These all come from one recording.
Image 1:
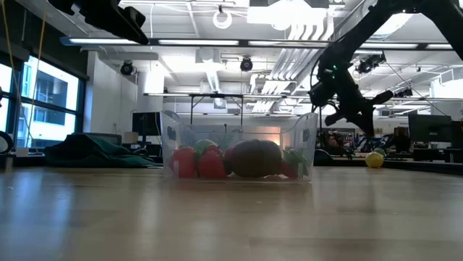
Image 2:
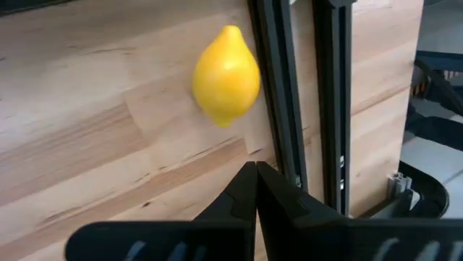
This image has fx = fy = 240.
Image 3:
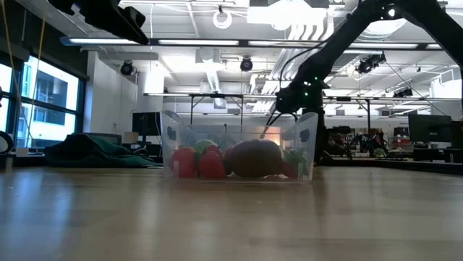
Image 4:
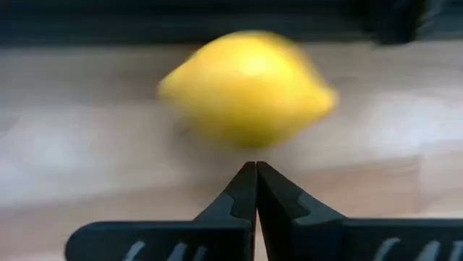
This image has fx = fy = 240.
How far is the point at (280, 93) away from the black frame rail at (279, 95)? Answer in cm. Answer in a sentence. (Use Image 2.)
The estimated distance from the black frame rail at (279, 95) to the point at (280, 93) is 0.2 centimeters.
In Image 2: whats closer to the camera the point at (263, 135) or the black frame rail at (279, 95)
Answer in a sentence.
Of the point at (263, 135) and the black frame rail at (279, 95), the lower depth value goes to the black frame rail at (279, 95).
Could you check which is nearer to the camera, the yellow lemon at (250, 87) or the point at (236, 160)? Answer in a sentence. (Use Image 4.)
Depth-wise, of the yellow lemon at (250, 87) and the point at (236, 160), the nearer is the yellow lemon at (250, 87).
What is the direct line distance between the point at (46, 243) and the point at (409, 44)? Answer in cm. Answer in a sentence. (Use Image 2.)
From the point at (46, 243) to the point at (409, 44) it is 38.3 centimeters.
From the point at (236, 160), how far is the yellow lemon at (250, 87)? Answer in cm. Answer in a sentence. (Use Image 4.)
Taking depth into account, the point at (236, 160) and the yellow lemon at (250, 87) are 4.6 centimeters apart.
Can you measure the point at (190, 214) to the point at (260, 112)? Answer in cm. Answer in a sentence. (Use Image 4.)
A straight line from the point at (190, 214) to the point at (260, 112) would be 6.9 centimeters long.
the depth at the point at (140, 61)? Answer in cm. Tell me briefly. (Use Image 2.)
The point at (140, 61) sits 15.4 centimeters from the camera.
